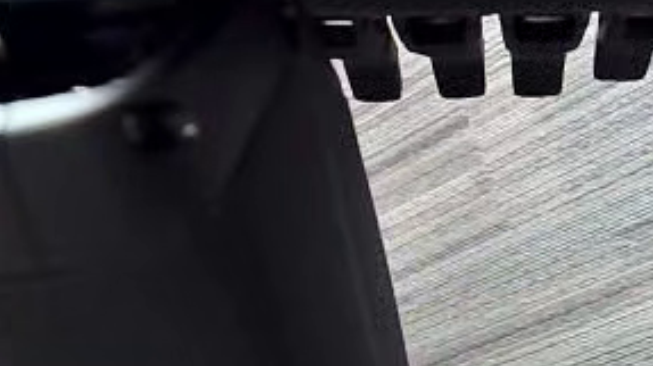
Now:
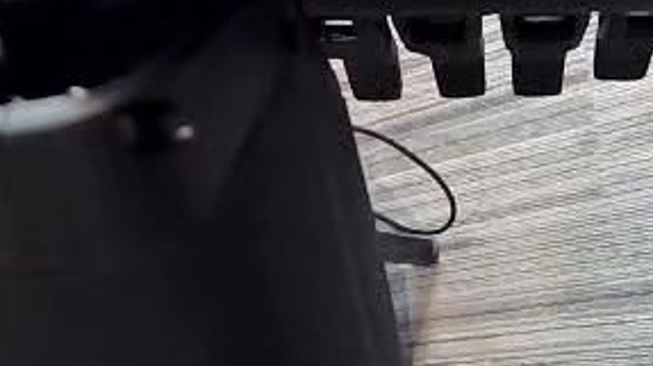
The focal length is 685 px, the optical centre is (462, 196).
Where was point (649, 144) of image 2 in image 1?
[538, 171]
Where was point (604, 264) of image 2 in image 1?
[524, 293]
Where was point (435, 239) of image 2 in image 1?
hidden
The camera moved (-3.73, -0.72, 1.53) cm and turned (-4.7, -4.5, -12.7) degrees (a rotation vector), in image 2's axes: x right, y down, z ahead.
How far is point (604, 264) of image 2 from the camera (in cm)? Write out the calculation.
Match in image 1: (524, 293)
Lens distortion: small
With the camera's turn undone = (524, 293) rotated by (4.7, 4.5, 12.7) degrees = (561, 254)
Disparity in x = 561 - 604 = -43 px
Pixels from centre = 561 - 462 = 99 px
Depth = (focal length * move right - pixels from centre * move ahead) / disparity = (685 * (-3.73) - 99 * 1.53) / (-43) = (-2555.05 - 151.47) / (-43) = -2706.52 / (-43) = 62.9 cm
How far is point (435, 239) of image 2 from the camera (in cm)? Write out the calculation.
Match in image 1: hidden, so can't triangulate
Estimated depth ≈ 72.0 cm
